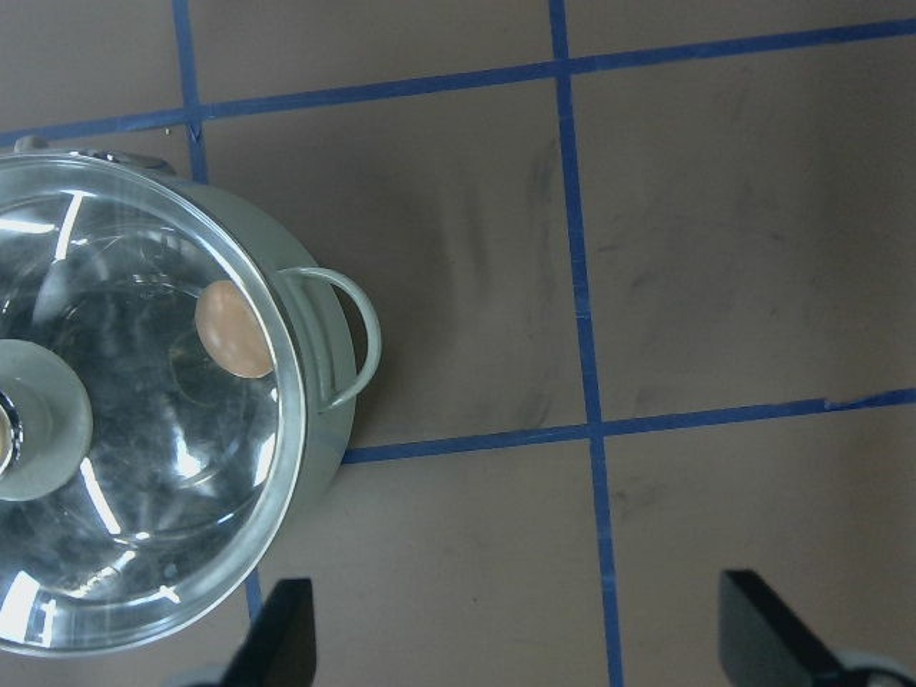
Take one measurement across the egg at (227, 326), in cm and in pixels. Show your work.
True span ~ 5.6 cm
Endpoints: (207, 287), (253, 378)
Apparent span = sqrt((253 - 207)**2 + (378 - 287)**2) = 102 px
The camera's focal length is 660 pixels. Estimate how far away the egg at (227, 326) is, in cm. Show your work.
Depth = focal length * true span / apparent span = 660 * 5.6 / 102 = 36.2 cm
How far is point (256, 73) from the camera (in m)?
0.428
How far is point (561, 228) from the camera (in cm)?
43.3
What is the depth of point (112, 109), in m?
0.431
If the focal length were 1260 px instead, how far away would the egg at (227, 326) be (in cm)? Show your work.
Depth = focal length * true span / apparent span = 1260 * 5.6 / 102 = 69.2 cm
